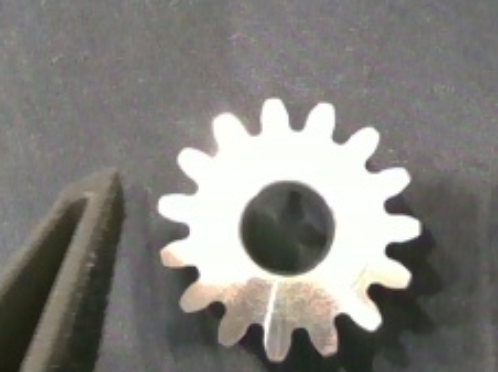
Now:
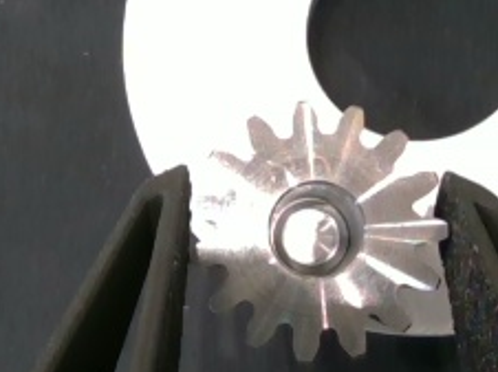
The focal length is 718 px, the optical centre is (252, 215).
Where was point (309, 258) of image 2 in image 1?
moved
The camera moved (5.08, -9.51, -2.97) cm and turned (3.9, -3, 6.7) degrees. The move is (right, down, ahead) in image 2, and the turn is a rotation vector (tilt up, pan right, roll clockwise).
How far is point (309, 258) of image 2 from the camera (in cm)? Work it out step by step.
In image 1: it moved, so can't triangulate
Depth by eye ≈ 11.1 cm
